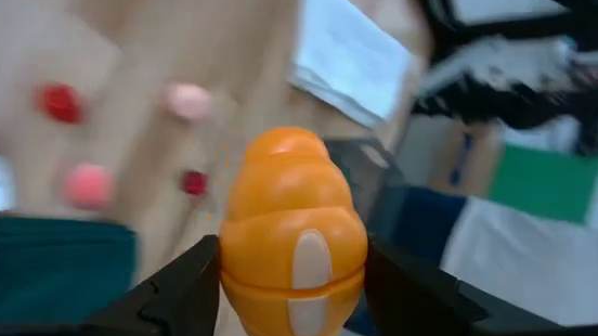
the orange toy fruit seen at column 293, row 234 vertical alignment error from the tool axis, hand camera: up 0.016 metres
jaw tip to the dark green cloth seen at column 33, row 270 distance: 0.212 metres
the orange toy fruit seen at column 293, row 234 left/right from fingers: left 0.003 metres
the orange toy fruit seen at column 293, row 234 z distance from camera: 0.087 metres
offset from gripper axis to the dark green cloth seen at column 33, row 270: left 0.167 metres / down 0.074 metres
